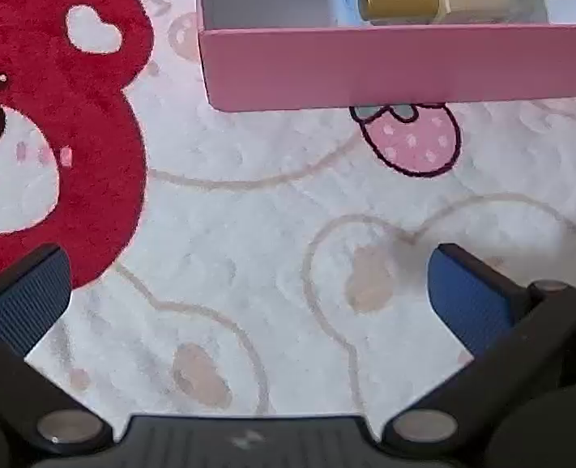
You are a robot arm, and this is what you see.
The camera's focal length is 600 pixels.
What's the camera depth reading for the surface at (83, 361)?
12.6 in

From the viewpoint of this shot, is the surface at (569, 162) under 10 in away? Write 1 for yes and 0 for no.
0

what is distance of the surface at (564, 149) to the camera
14.3 in

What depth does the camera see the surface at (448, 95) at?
13.8 in

